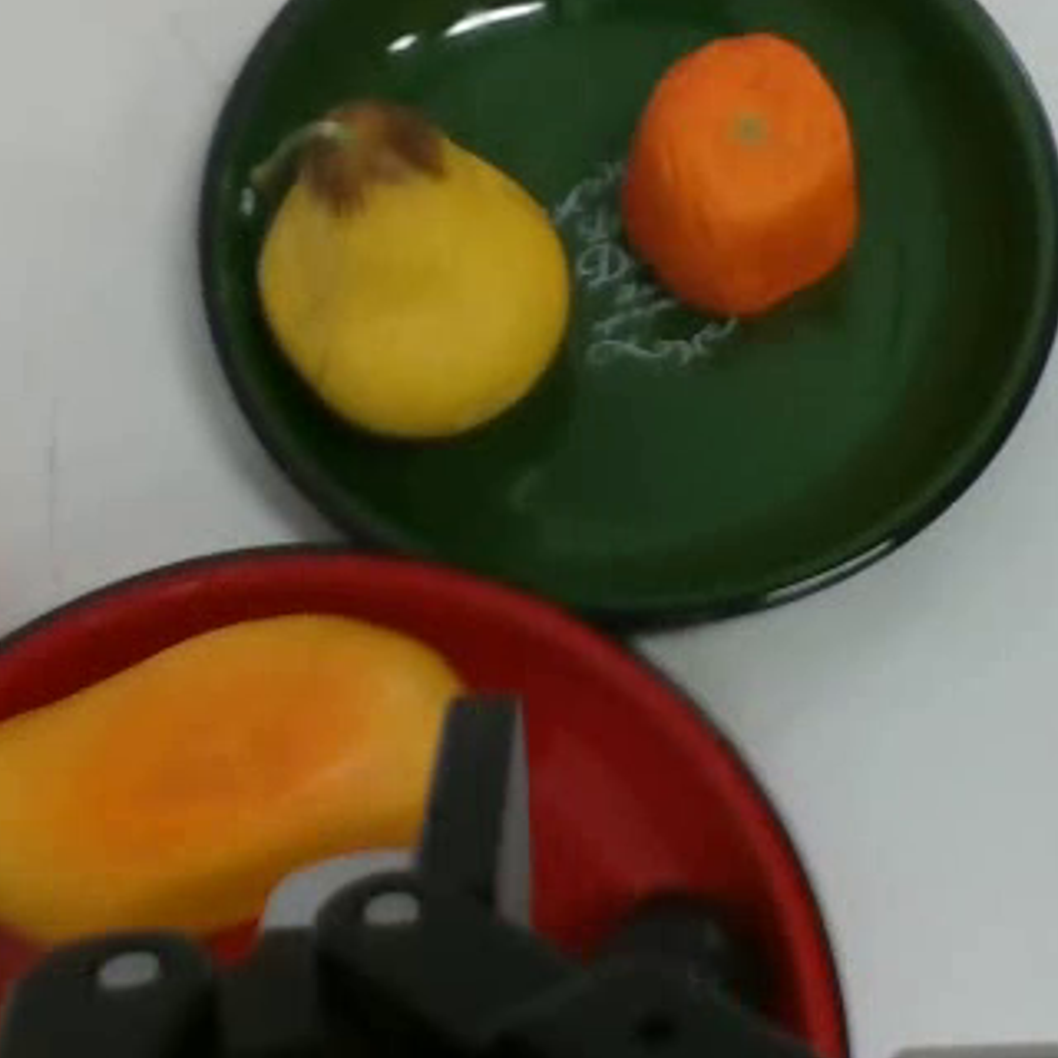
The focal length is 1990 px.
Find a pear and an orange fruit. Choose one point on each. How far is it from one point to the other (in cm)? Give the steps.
Pear: at (411, 285), depth: about 46.1 cm
Orange fruit: at (742, 180), depth: about 49.8 cm
Offset across the image: about 8.4 cm
Depth offset = 49.8 - 46.1 = 3.7 cm
Distance = sqrt(offset across the image^2 + depth offset^2) = sqrt(8.4^2 + 3.7^2) = 9.2 cm
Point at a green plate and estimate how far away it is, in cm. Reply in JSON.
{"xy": [934, 371], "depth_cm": 52.2}
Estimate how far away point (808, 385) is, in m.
0.53
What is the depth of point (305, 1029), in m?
0.13
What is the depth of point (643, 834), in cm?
46.9
